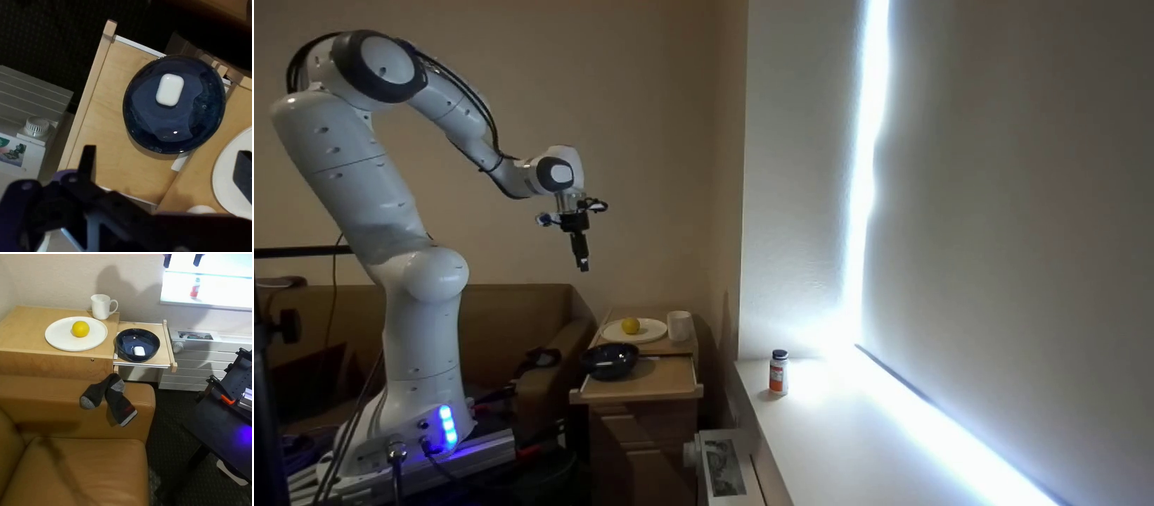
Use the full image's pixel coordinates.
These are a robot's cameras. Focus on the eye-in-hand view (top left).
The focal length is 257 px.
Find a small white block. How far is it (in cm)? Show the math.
Location: (170, 90)
Edges: (165, 105), (174, 74)
Span in the image = sqrt((174 - 165)**2 + (105 - 74)**2) = 32 px
Actual span ~ 6.2 cm
Distance = focal length * actual span / span in the image = 257 * 6.2 / 32 = 49.8 cm
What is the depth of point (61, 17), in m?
1.13
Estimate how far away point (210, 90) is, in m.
0.48
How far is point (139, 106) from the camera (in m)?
0.52
